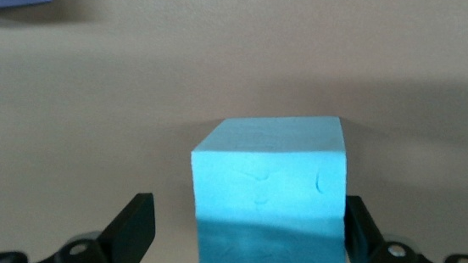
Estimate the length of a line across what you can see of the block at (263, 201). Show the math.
Real span ≈ 5.9 cm
Endpoints: (195, 201), (344, 201)
Apparent span = 344 - 195 = 149 px
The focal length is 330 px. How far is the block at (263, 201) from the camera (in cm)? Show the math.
Depth = focal length · real span / apparent span = 330 · 5.9 / 149 = 13.1 cm
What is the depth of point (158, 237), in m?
0.203
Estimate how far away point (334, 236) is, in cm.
12.7
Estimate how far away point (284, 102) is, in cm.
18.2
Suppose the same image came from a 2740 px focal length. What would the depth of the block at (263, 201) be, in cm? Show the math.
Depth = focal length · real span / apparent span = 2740 · 5.9 / 149 = 108.5 cm
